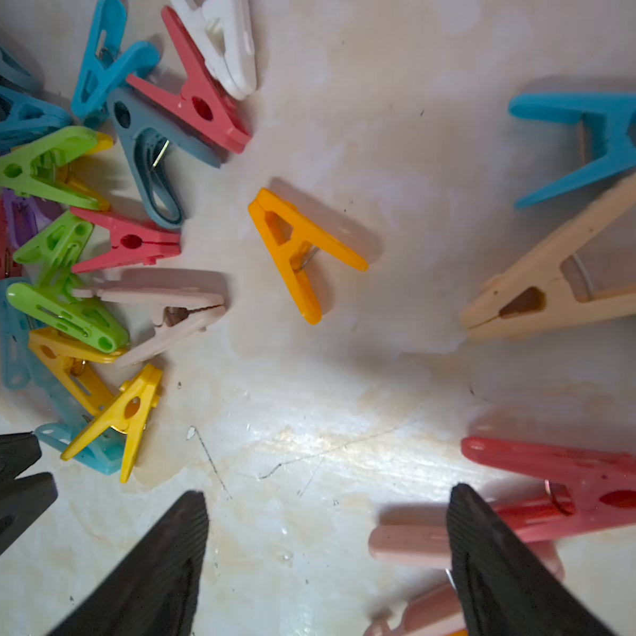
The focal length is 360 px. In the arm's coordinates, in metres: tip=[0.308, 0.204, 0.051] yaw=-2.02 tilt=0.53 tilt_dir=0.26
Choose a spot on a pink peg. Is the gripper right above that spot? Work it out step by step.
Pink peg: at (409, 542)
Going straight down, the gripper lands at: (373, 445)
Offset right in the image ≈ 0.015 m
Offset up in the image ≈ -0.029 m
Image right, in the arm's axes = (cos(yaw), sin(yaw)) = (cos(-2.02), sin(-2.02)) = (-0.434, -0.901)
Image up, in the arm's axes = (-sin(yaw), cos(yaw)) = (0.901, -0.434)
Move = offset right × image right + offset up × image up = 0.015 × (-0.434, -0.901) + (-0.029) × (0.901, -0.434) = (-0.033, -0.001) m
Goal = tip + move = (0.308, 0.204) + (-0.033, -0.001) = (0.275, 0.203) m
Length of the move = √((-0.033)² + (-0.001)²) = 0.033 m
Lined up (within 0.02 m)? 0.033 ≥ 0.02, so no
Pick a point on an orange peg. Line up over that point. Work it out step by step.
Orange peg: at (305, 247)
Going straight down, the gripper lands at: (373, 445)
Offset right in the image ≈ -0.025 m
Offset up in the image ≈ 0.070 m
Image right, in the arm's axes = (cos(yaw), sin(yaw)) = (cos(-2.02), sin(-2.02)) = (-0.434, -0.901)
Image up, in the arm's axes = (-sin(yaw), cos(yaw)) = (0.901, -0.434)
Move = offset right × image right + offset up × image up = -0.025 × (-0.434, -0.901) + 0.070 × (0.901, -0.434) = (0.074, -0.008) m
Goal = tip + move = (0.308, 0.204) + (0.074, -0.008) = (0.382, 0.196) m
Length of the move = √(0.074² + (-0.008)²) = 0.074 m
Lined up before the move (within 0.02 m)? 0.074 ≥ 0.02, so no
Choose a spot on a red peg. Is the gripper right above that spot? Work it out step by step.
Red peg: at (591, 484)
Going straight down, the gripper lands at: (373, 445)
Offset right in the image ≈ 0.067 m
Offset up in the image ≈ 0.004 m
Image right, in the arm's axes = (cos(yaw), sin(yaw)) = (cos(-2.02), sin(-2.02)) = (-0.434, -0.901)
Image up, in the arm's axes = (-sin(yaw), cos(yaw)) = (0.901, -0.434)
Move = offset right × image right + offset up × image up = 0.067 × (-0.434, -0.901) + 0.004 × (0.901, -0.434) = (-0.025, -0.062) m
Goal = tip + move = (0.308, 0.204) + (-0.025, -0.062) = (0.283, 0.142) m
Length of the move = √((-0.025)² + (-0.062)²) = 0.067 m
Lined up (within 0.02 m)? 0.067 ≥ 0.02, so no
